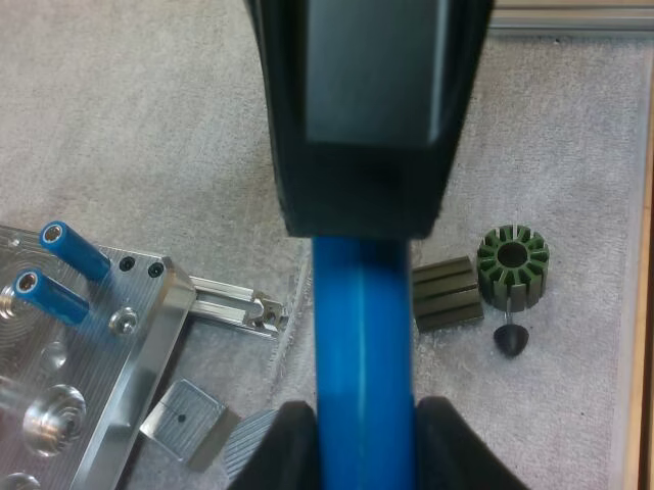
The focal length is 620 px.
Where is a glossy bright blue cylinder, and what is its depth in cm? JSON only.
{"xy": [51, 296], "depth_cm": 35.8}
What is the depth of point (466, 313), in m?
0.364
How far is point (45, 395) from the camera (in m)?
0.369
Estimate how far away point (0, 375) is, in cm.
38.1
